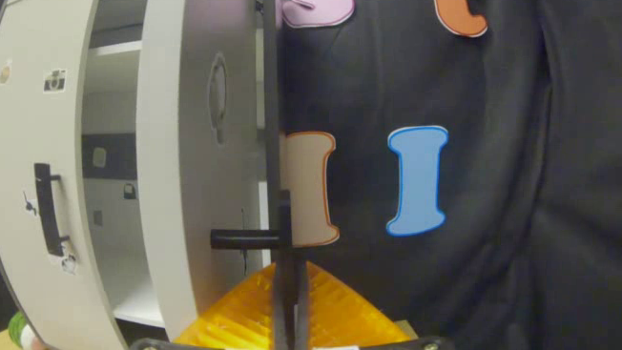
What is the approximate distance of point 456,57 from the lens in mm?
652

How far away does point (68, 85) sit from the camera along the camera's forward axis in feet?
0.977

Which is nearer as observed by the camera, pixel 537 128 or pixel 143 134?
pixel 143 134

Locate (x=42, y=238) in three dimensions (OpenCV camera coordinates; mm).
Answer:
(-399, 130, 322)

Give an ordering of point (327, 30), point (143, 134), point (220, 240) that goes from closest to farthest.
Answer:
1. point (143, 134)
2. point (220, 240)
3. point (327, 30)

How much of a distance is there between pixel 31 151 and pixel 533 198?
1.109 m

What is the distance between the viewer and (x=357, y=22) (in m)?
0.649

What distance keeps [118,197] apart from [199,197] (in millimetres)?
663

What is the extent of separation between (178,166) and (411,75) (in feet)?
2.255

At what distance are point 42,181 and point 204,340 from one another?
1.198 feet

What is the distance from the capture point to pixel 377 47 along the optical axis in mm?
656

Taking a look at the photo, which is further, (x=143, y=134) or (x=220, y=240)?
(x=220, y=240)

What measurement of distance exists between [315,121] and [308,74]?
0.124 meters

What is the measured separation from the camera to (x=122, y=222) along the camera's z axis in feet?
2.105

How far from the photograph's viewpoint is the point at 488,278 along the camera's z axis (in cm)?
78.4

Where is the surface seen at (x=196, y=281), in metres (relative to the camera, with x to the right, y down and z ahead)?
(-0.042, 0.048, 0.105)

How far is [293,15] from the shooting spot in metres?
0.641

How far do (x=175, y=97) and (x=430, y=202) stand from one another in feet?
2.385

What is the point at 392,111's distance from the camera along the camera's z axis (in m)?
0.680

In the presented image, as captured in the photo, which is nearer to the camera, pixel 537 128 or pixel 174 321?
pixel 174 321

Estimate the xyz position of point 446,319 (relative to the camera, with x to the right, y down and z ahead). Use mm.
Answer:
(447, 548, 832)

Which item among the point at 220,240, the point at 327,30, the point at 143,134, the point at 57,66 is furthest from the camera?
the point at 327,30

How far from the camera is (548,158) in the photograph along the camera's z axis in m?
0.665
